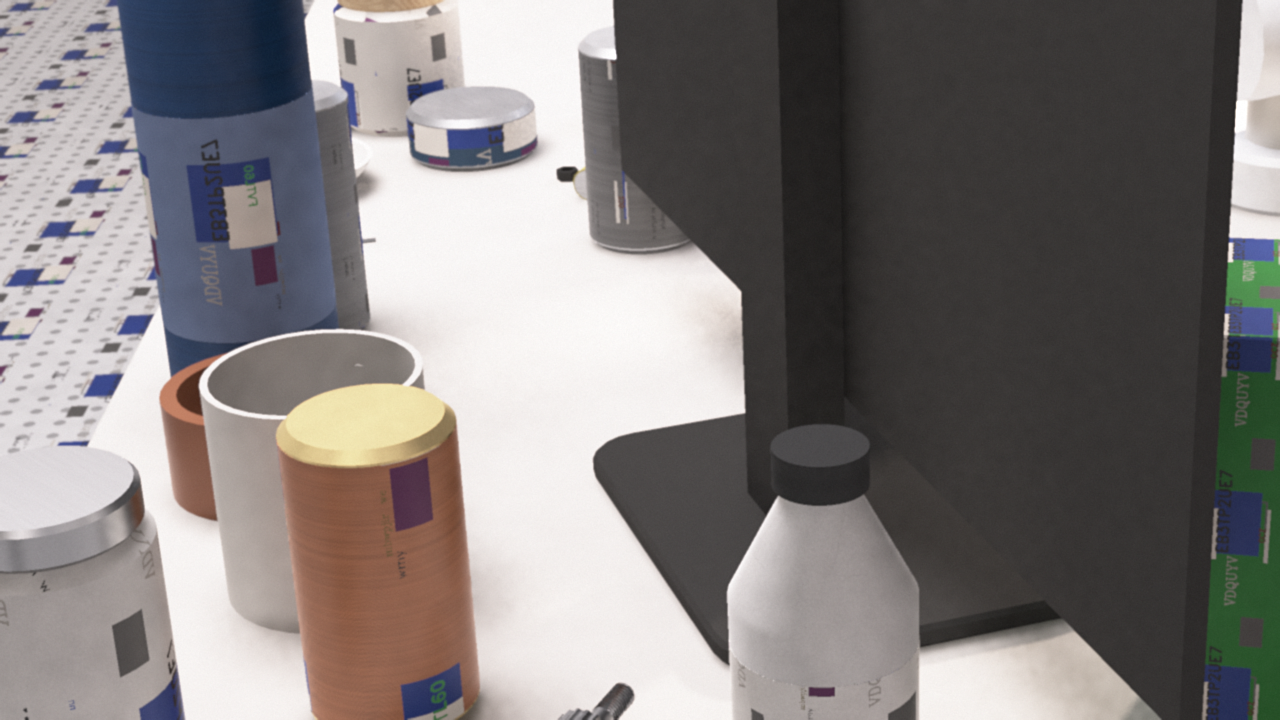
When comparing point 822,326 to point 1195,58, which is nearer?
point 1195,58

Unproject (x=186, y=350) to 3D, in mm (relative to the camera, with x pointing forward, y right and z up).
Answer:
(1133, -226, 5)

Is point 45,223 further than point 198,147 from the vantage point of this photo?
Yes

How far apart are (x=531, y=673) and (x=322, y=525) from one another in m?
0.124

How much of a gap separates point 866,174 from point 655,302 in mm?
380

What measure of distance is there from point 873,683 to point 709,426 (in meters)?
0.391

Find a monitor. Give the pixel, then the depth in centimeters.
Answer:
(955, 297), 81.5 centimeters

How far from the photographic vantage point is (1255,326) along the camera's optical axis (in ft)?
2.447

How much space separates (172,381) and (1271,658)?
52.4 centimetres

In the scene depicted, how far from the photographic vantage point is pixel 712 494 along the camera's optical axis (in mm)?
1010

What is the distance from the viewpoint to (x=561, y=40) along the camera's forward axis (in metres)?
1.760

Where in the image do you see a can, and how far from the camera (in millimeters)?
[472,128], 1460 millimeters

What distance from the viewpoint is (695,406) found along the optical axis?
1121 millimetres

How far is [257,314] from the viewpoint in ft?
3.665

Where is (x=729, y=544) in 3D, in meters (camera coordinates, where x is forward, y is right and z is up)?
(0.966, 0.038, -0.078)

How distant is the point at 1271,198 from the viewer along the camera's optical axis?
51.95 inches

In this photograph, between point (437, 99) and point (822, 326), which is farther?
point (437, 99)

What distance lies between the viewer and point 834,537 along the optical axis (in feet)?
2.247

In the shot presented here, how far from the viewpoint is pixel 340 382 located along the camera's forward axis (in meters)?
0.985
